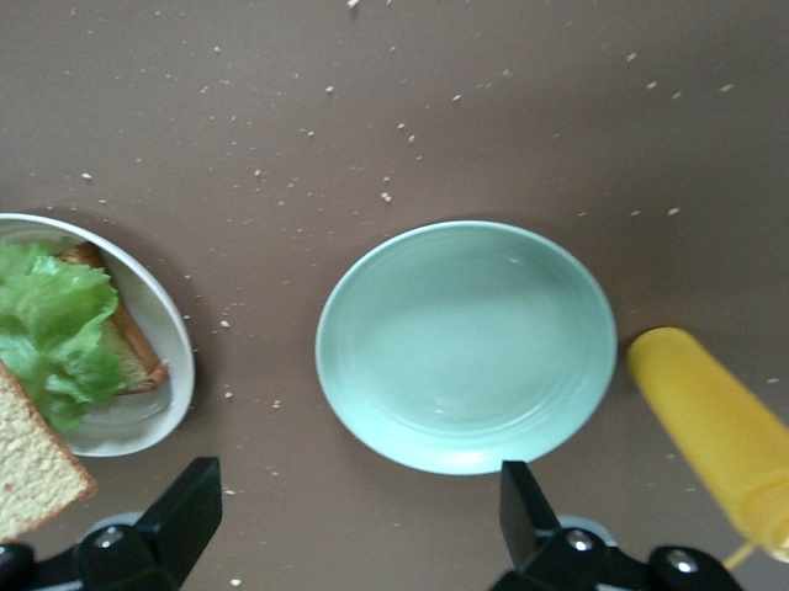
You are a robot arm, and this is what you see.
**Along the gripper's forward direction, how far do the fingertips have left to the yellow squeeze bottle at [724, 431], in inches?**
3.0in ahead.

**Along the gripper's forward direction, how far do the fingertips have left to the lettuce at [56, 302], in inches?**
6.0in ahead.

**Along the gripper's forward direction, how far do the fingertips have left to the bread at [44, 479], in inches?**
4.0in ahead.

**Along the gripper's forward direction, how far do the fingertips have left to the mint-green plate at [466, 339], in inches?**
6.9in ahead.

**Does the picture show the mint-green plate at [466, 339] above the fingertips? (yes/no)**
Yes.

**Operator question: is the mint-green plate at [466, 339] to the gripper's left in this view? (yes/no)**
no

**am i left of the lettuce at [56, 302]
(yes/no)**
no

